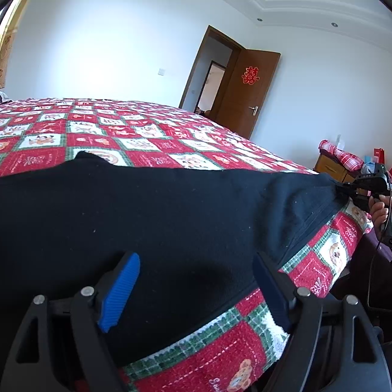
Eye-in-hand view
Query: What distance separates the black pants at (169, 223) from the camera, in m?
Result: Close to 0.149 m.
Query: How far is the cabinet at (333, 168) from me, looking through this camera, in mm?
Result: Its depth is about 1366 mm.
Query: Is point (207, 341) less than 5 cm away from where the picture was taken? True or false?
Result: False
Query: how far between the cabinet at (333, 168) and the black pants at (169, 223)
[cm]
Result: About 180.8 cm apart.
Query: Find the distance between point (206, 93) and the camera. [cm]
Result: 429.8 cm from the camera.
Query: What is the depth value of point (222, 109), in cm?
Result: Somewhere near 292.7 cm.
